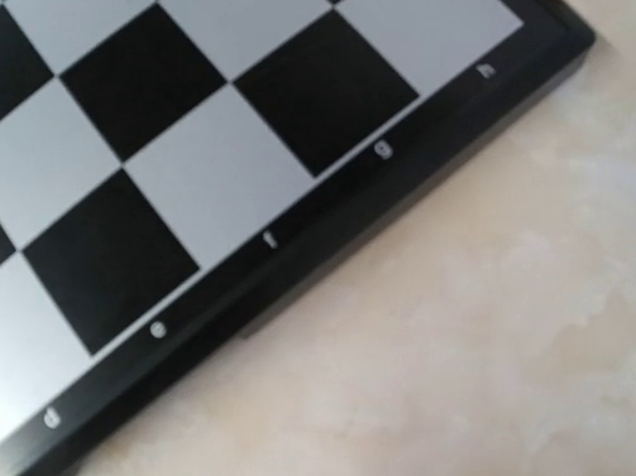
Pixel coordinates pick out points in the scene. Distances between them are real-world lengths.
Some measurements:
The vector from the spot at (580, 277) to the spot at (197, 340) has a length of 92 millimetres.
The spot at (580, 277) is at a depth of 151 millimetres.
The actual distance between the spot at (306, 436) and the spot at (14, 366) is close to 69 millimetres.
